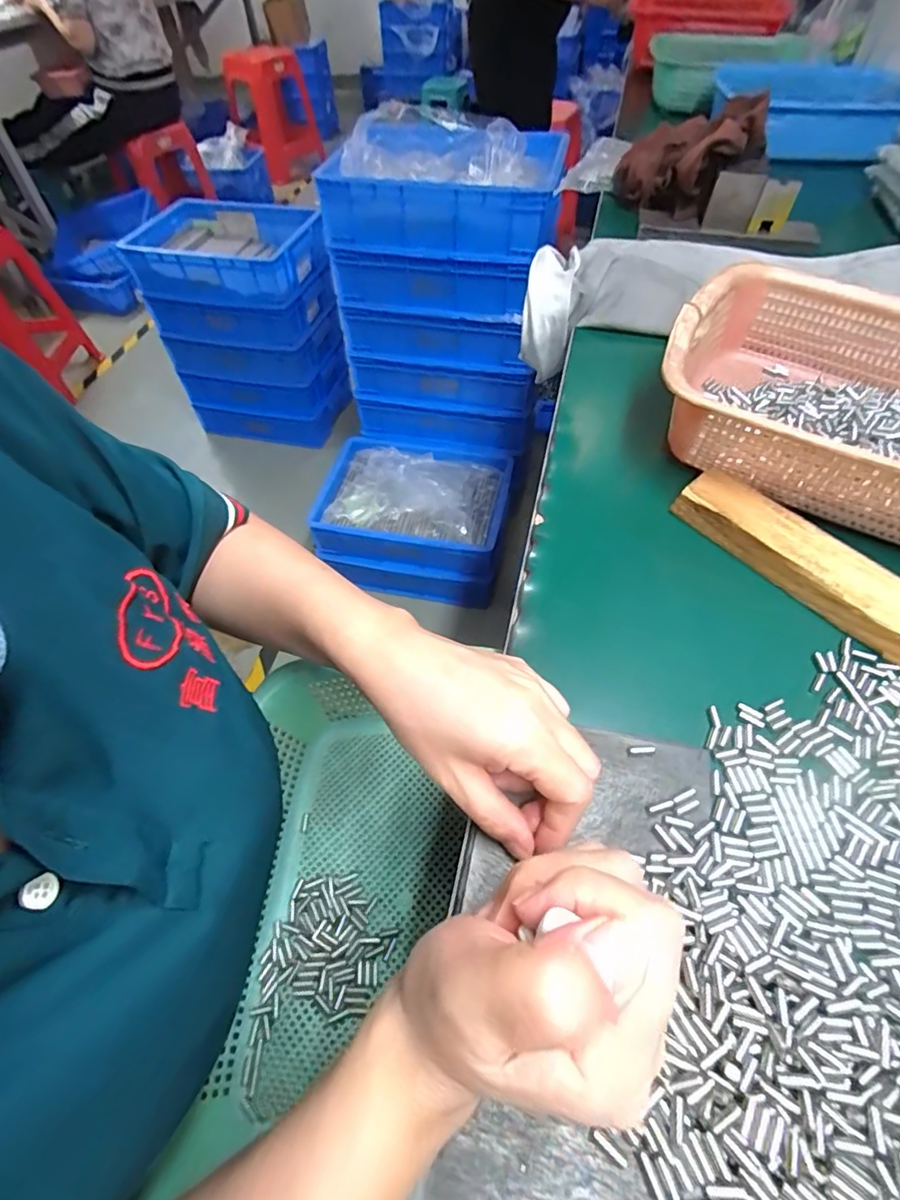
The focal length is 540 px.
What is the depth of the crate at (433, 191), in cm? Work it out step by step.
Opposite edges: (315, 175), (558, 199)
Physical size ~ 44.5 cm
Apparent size = sqrt((558 - 315)**2 + (199 - 175)**2) = 244 px
Depth = focal length * physical size / apparent size = 540 * 44.5 / 244 = 98.5 cm
